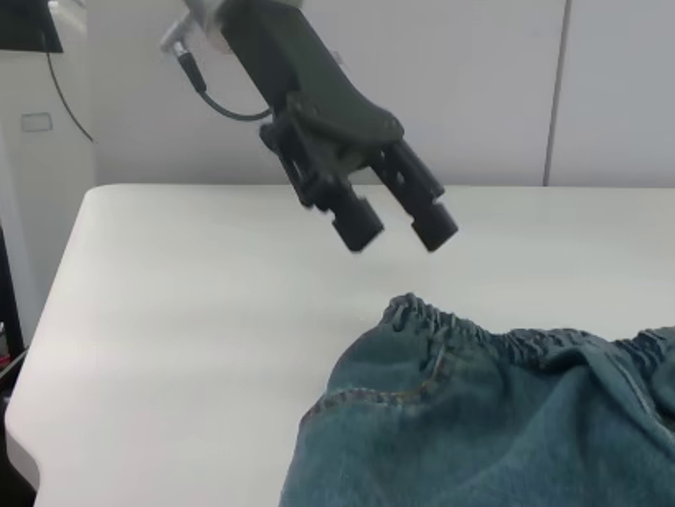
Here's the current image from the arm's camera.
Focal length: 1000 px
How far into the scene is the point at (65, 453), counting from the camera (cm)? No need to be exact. The point at (65, 453) sits about 47 cm away.
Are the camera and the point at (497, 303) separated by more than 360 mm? Yes
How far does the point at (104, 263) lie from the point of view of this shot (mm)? It's 685 mm away.
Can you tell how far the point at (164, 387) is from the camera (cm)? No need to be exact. Approximately 53 cm.
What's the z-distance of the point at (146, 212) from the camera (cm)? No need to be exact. Looks like 78 cm.
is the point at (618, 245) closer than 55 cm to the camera No
